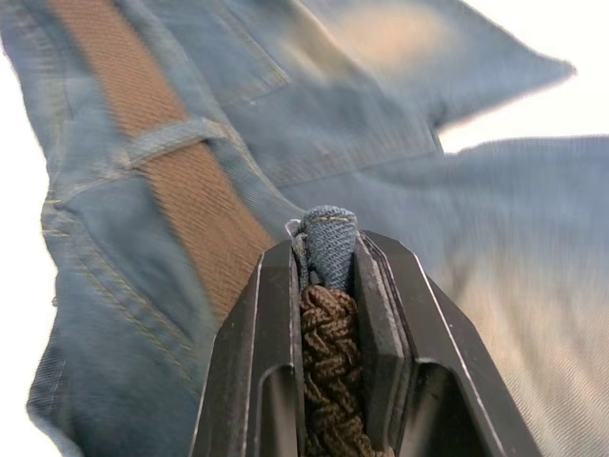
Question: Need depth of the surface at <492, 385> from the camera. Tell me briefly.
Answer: The surface at <492, 385> is at a depth of 5.1 cm.

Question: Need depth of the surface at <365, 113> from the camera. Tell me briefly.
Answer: The surface at <365, 113> is at a depth of 16.9 cm.

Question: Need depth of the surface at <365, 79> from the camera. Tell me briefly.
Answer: The surface at <365, 79> is at a depth of 18.8 cm.

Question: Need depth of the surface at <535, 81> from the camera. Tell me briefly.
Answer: The surface at <535, 81> is at a depth of 21.3 cm.

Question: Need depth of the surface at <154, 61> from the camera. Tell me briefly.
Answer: The surface at <154, 61> is at a depth of 16.2 cm.

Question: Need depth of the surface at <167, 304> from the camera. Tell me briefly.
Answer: The surface at <167, 304> is at a depth of 11.9 cm.

